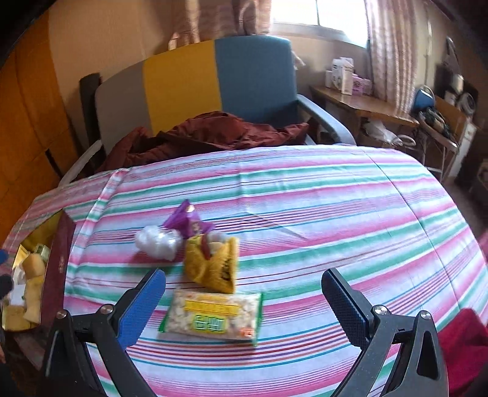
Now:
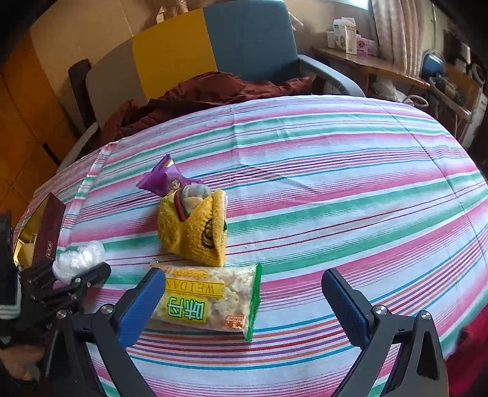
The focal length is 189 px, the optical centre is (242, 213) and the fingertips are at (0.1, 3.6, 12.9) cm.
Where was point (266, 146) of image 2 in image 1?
[267, 197]
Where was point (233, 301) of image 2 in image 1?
[245, 318]
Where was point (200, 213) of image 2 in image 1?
[221, 254]
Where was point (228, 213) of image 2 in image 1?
[238, 254]
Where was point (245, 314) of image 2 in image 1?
[253, 327]
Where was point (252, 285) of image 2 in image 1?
[257, 307]
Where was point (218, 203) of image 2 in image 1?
[233, 247]
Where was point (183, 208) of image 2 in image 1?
[208, 249]
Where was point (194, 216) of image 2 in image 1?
[216, 256]
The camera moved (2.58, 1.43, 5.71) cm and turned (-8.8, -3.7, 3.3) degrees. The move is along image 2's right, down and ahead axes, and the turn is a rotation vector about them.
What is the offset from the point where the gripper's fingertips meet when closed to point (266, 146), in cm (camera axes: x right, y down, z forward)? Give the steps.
In image 1: (267, 197)
Lens distortion: too large to triangulate
Depth by eye ≈ 24.3 cm
Right of the camera ≈ 3.2 cm
Down from the camera ≈ -9.1 cm
Offset = (right, down, depth) - fingertips = (3.2, -9.1, 24.3) - (0.1, 3.6, 12.9) = (3.1, -12.7, 11.4) cm
Is that point where the fingertips would close? no
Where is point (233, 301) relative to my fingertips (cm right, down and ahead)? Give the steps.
In image 1: (245, 318)
Lens distortion: too large to triangulate
Depth by eye ≈ 12.3 cm
Right of the camera ≈ -0.7 cm
Down from the camera ≈ 6.2 cm
Offset = (right, down, depth) - fingertips = (-0.7, 6.2, 12.3) - (0.1, 3.6, 12.9) = (-0.8, 2.6, -0.6) cm
Is that point where the fingertips would close? no
